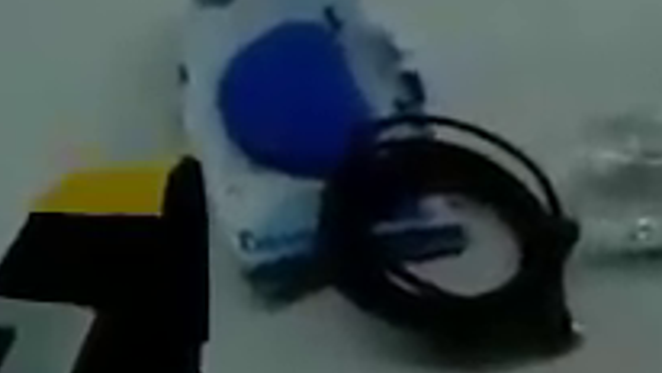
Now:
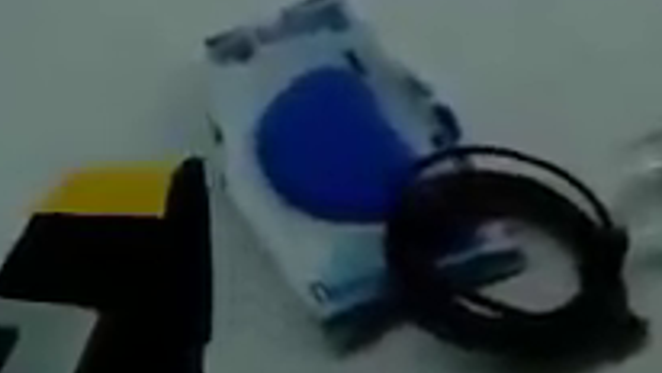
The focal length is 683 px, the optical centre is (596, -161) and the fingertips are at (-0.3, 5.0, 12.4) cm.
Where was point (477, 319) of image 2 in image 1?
[398, 293]
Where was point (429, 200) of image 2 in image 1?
[378, 164]
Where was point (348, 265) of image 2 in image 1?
[285, 220]
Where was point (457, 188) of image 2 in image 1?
[409, 155]
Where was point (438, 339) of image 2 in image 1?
[359, 307]
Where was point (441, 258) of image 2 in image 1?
[379, 225]
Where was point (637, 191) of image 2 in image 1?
[595, 182]
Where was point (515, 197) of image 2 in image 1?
[466, 173]
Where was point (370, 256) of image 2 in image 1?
[306, 213]
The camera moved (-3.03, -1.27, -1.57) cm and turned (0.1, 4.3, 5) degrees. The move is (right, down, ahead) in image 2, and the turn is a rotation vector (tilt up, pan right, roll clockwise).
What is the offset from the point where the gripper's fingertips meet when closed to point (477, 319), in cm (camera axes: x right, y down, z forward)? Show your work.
In image 1: (398, 293)
Lens distortion: too large to triangulate
Depth ≈ 24.0 cm
Right of the camera ≈ -5.2 cm
Down from the camera ≈ 20.9 cm
From the fingertips = (right, down, depth) − fingertips = (-5.2, 20.9, 24.0) − (-0.3, 5.0, 12.4) = (-4.9, 15.9, 11.6) cm
If I closed now, would that point be between the fingertips? no
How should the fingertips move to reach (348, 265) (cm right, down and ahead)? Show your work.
In image 1: (285, 220)
Lens distortion: too large to triangulate
Depth ≈ 27.0 cm
Right of the camera ≈ -12.1 cm
Down from the camera ≈ 20.7 cm
From the fingertips = (right, down, depth) − fingertips = (-12.1, 20.7, 27.0) − (-0.3, 5.0, 12.4) = (-11.8, 15.7, 14.6) cm
If I closed now, would that point be between the fingertips? no
